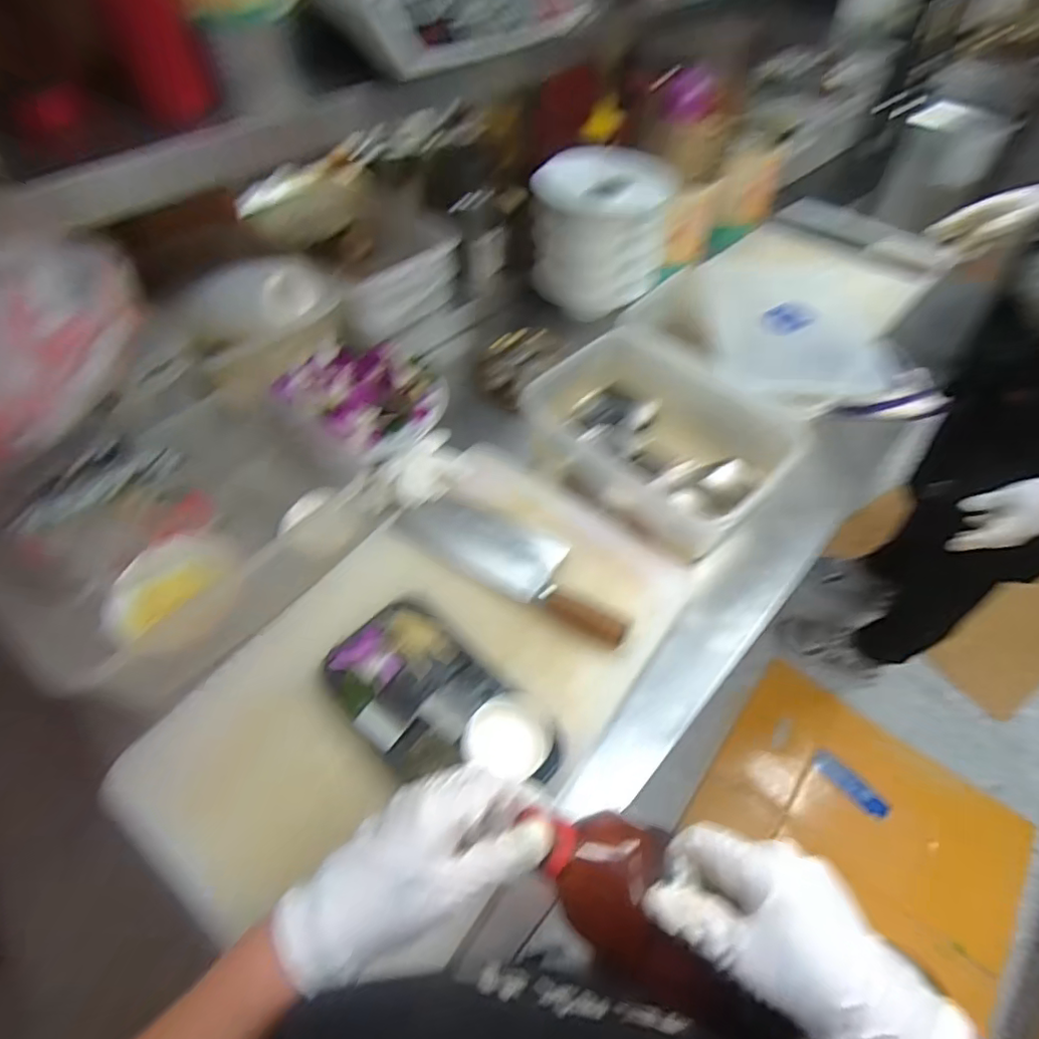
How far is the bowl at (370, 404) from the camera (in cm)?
73.6
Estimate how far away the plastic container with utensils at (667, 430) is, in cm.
74.7
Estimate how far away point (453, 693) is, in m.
0.523
